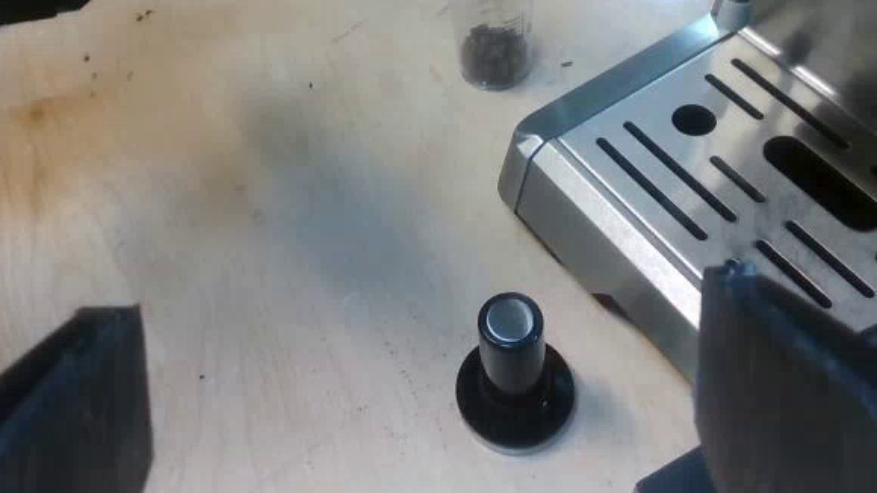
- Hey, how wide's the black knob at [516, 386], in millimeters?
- I'd put it at 47 mm.
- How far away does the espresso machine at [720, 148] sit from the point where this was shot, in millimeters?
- Maybe 402 mm.
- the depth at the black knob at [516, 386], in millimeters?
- I'd say 368 mm.
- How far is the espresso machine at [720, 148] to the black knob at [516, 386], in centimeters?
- roughly 13.6 cm
